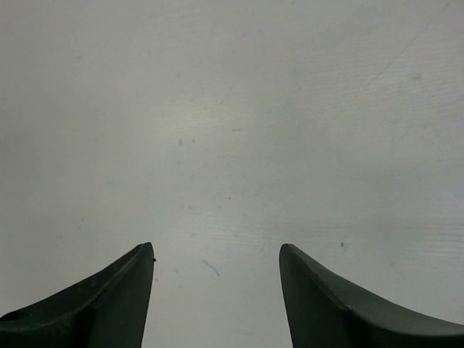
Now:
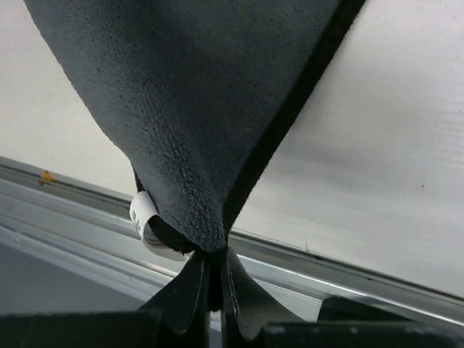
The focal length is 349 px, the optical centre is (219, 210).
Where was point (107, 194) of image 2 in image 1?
out of view
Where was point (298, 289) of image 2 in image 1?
out of view
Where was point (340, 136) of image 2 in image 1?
hidden
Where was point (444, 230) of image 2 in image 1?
out of view
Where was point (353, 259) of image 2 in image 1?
out of view
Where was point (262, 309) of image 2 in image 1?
on the gripper
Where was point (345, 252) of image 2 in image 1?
out of view
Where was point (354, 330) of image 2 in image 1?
on the gripper
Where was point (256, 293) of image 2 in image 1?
on the gripper
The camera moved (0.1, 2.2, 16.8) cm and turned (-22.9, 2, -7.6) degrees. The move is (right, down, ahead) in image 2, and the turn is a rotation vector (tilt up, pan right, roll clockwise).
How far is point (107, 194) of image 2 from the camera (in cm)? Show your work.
Match in image 1: out of view, so can't triangulate
Depth by eye ≈ 29.4 cm
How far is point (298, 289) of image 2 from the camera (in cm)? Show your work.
Match in image 1: out of view, so can't triangulate
Depth by eye ≈ 24.9 cm
